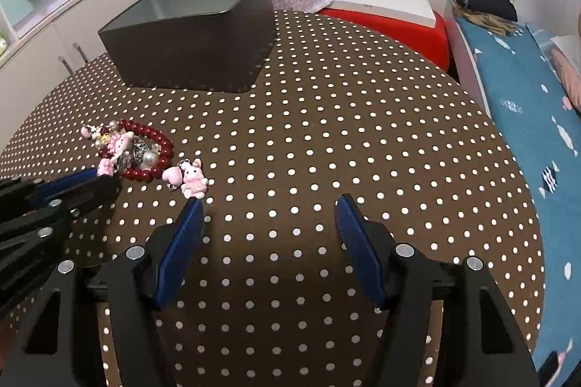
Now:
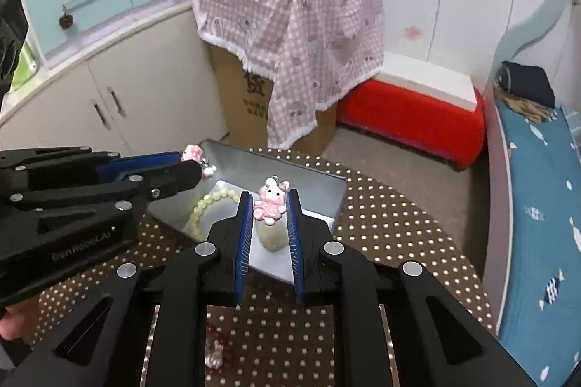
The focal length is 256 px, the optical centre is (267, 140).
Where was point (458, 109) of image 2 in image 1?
[418, 26]
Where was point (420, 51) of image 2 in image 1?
out of view
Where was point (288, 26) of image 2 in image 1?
out of view
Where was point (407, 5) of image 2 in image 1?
out of view
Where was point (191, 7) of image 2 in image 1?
out of view
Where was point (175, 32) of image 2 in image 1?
out of view
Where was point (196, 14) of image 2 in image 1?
out of view
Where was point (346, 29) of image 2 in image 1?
out of view
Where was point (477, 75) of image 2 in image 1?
out of view
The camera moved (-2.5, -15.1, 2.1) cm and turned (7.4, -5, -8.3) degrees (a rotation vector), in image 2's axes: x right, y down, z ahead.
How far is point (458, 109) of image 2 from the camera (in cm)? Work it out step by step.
Same point in image 1: (418, 26)
Lens distortion: too large to triangulate
Depth by eye ≈ 90.4 cm
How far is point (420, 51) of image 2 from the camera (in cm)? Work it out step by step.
Same point in image 1: out of view, so can't triangulate
Depth by eye ≈ 115.0 cm
